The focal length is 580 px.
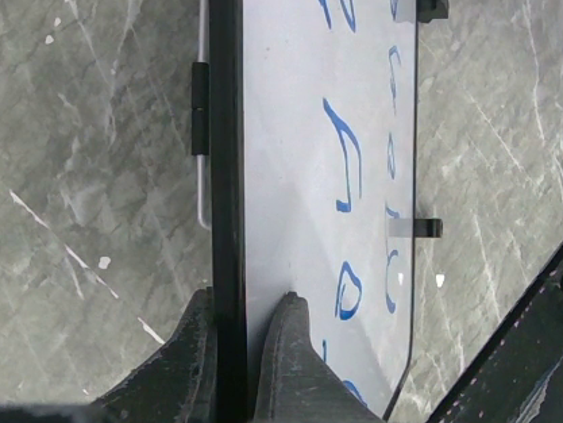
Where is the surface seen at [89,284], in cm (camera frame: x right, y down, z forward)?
(-10.6, 4.0, 31.9)

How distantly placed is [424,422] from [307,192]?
33.7 centimetres

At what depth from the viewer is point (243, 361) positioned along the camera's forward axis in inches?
3.82

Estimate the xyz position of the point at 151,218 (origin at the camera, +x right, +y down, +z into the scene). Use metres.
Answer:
(-0.074, 0.004, 0.334)

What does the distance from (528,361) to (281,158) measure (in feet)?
1.370

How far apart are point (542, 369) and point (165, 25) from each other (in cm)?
39.9

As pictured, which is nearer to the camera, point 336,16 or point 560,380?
point 336,16

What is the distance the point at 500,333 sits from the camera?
18.28 inches

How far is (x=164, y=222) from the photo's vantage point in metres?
0.337

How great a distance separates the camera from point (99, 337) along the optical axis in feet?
1.057

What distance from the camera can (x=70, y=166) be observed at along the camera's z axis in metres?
0.313

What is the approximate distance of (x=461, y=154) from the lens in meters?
0.439

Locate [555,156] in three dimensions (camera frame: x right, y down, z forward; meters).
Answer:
(0.227, -0.046, 0.486)

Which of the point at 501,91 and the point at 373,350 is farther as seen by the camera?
the point at 501,91

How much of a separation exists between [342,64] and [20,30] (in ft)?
0.642

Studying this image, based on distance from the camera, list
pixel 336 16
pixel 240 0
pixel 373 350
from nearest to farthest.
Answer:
pixel 240 0
pixel 336 16
pixel 373 350

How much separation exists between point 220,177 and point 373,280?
0.135m

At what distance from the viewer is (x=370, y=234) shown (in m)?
0.230

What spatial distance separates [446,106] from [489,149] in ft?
0.176

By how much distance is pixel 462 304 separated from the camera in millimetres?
444

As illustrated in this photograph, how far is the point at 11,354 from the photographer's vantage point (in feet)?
0.989

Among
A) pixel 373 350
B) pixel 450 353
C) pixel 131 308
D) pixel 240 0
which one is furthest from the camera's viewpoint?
pixel 450 353

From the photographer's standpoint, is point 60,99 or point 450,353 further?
point 450,353
